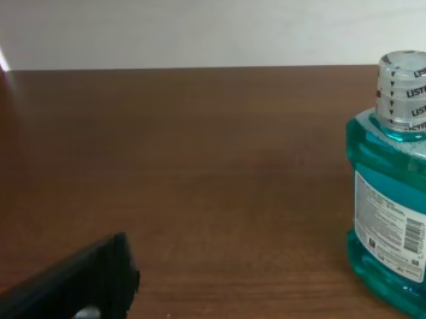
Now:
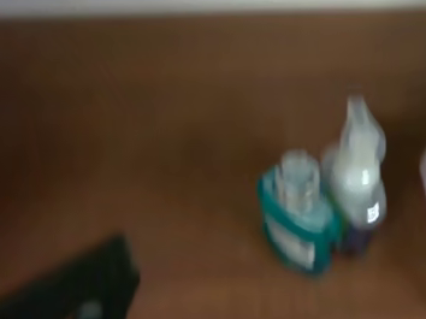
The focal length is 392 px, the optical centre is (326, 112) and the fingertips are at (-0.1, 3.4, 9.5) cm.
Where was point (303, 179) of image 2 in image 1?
[419, 68]
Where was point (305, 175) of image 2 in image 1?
[421, 65]
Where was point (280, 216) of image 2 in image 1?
[380, 155]
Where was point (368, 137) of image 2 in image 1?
out of view
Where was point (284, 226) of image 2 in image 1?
[383, 178]
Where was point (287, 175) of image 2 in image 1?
[396, 63]
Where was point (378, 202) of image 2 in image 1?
out of view
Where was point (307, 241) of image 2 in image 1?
[418, 212]
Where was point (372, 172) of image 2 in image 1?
out of view
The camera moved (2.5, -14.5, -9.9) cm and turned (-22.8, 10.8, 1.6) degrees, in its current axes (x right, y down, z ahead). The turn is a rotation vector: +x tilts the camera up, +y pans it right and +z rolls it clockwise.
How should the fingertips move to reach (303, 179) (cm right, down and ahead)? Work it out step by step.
Same point in image 1: (419, 68)
Lens distortion: small
With the camera's turn undone = (419, 68) rotated by (22.8, -10.8, -1.6) degrees = (346, -106)
Disparity in y = -106 − 179 = -285 px
Pixels from centre = -106 − 112 = -218 px
Depth = (focal length × move down − pixels from centre × move ahead) / disparity = (392 × (-14.5) − (-218) × (-9.9)) / (-285) = (-5684 − 2158.2) / (-285) = -7842.2 / (-285) = 27.5 cm
Right of the camera = (x − centre x) × depth / focal length = (303 − 326) × 27.5 / 392 = -1.6 cm
Down from the camera = (y − centre y) × depth / focal length = (179 − 112) × 27.5 / 392 = 4.7 cm
From the fingertips = (right, down, depth) − fingertips = (-1.6, 4.7, 27.5) − (-0.1, 3.4, 9.5) = (-1.5, 1.3, 18.0) cm
Would the fingertips close on that exact spot? no
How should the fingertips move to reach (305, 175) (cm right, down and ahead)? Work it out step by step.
Same point in image 1: (421, 65)
Lens distortion: small
With the camera's turn undone = (421, 65) rotated by (22.8, -10.8, -1.6) degrees = (348, -109)
Disparity in y = -109 − 175 = -284 px
Pixels from centre = -109 − 112 = -221 px
Depth = (focal length × move down − pixels from centre × move ahead) / disparity = (392 × (-14.5) − (-221) × (-9.9)) / (-284) = (-5684 − 2187.9) / (-284) = -7871.9 / (-284) = 27.7 cm
Right of the camera = (x − centre x) × depth / focal length = (305 − 326) × 27.7 / 392 = -1.5 cm
Down from the camera = (y − centre y) × depth / focal length = (175 − 112) × 27.7 / 392 = 4.5 cm
From the fingertips = (right, down, depth) − fingertips = (-1.5, 4.5, 27.7) − (-0.1, 3.4, 9.5) = (-1.4, 1.1, 18.2) cm
Would the fingertips close on that exact spot? no
